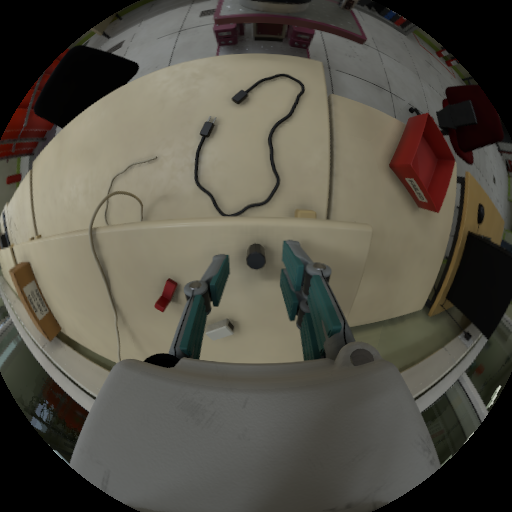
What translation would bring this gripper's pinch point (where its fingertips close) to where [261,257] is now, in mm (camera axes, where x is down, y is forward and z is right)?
(-13, 20, 5)

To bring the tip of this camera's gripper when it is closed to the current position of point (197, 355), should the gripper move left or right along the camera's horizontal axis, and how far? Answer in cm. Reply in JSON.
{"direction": "left", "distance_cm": 2.6}

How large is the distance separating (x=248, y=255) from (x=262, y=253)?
0.042 feet

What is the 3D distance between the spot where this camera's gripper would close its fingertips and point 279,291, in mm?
76

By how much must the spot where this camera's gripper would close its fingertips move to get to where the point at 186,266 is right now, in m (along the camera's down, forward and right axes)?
(-0.002, 0.052, -0.079)

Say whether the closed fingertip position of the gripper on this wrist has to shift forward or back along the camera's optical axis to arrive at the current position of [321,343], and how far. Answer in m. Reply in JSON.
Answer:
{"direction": "back", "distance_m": 0.072}

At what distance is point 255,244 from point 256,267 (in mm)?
26

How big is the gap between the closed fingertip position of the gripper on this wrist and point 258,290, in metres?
0.069

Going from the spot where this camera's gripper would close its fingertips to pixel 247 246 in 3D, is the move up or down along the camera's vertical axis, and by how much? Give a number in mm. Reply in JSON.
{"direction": "up", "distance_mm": 24}

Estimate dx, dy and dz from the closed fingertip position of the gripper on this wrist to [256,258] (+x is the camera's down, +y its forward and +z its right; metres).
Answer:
(-0.012, 0.020, 0.001)

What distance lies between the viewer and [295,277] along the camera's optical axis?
9.7 centimetres

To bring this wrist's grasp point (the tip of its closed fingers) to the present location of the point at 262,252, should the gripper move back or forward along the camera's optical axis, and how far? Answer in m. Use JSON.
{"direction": "forward", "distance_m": 0.024}

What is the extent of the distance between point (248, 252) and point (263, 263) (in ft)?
0.059

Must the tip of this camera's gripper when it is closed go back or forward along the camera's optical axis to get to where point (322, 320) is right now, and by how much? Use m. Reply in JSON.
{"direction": "back", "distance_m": 0.068}

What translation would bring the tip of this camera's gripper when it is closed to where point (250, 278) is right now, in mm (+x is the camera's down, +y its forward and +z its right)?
(11, 58, -6)

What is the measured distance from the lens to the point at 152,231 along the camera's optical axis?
16.5cm

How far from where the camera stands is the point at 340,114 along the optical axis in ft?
0.913

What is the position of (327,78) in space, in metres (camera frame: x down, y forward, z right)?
(-1.256, 0.639, 0.506)

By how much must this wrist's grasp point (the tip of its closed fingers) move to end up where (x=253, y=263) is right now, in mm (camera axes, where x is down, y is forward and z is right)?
(-7, 22, -2)

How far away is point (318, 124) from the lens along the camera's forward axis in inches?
10.68
